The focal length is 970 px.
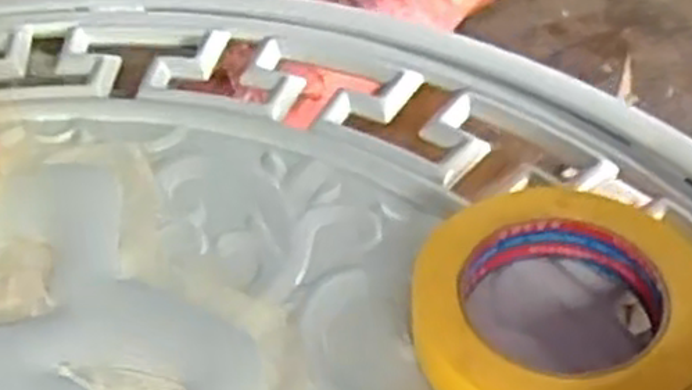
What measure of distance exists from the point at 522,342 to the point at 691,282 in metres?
0.07

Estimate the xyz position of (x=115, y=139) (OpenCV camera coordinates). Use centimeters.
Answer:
(-12.0, -2.9, 49.8)

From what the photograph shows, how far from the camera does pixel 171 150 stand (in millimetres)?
494

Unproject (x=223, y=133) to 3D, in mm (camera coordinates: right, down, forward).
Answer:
(-63, -32, 499)

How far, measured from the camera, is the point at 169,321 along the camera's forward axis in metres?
0.41

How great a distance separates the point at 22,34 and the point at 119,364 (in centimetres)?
25.0

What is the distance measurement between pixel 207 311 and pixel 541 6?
1865 millimetres

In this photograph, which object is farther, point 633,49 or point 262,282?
point 633,49

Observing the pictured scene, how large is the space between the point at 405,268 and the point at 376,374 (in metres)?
0.06

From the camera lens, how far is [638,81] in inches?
79.38

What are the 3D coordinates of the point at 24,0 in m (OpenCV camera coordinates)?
(-0.198, -0.120, 0.591)

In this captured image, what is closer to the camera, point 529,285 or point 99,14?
point 529,285

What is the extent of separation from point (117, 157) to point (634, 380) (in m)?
0.28

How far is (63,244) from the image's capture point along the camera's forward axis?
1.464ft

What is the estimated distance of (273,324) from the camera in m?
0.41

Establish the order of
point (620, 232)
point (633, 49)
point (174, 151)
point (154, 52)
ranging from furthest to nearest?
point (633, 49)
point (154, 52)
point (174, 151)
point (620, 232)

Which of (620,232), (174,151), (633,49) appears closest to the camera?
(620,232)

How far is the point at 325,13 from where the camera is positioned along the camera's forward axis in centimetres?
55.9

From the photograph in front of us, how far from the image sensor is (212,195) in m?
0.47

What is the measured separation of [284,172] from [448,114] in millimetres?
93

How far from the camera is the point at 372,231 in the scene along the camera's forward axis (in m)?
0.45

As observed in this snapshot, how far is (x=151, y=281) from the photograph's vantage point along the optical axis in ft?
1.41

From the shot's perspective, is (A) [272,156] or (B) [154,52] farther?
(B) [154,52]
